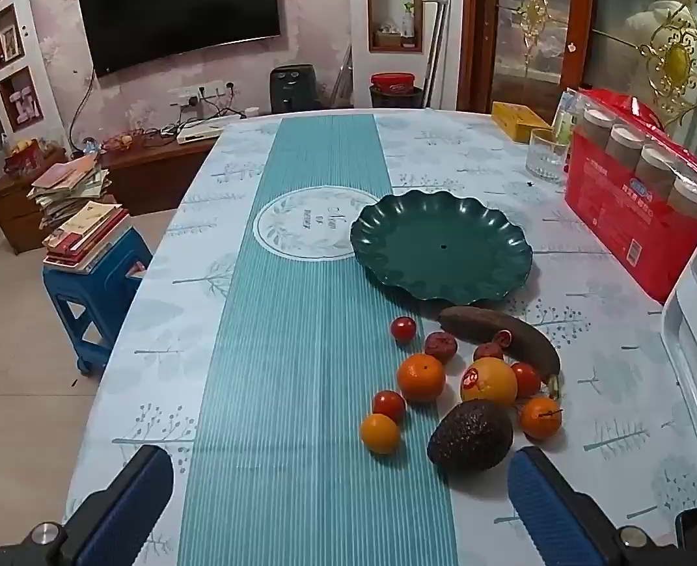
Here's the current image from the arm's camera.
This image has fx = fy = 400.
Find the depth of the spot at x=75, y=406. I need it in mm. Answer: 1161 millimetres
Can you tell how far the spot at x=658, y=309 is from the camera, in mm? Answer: 454 millimetres
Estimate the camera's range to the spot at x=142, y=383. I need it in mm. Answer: 384 millimetres
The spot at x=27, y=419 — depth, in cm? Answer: 111.3 centimetres
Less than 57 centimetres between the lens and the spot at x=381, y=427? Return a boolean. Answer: True
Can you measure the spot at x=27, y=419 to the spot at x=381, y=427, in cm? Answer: 154.3 centimetres
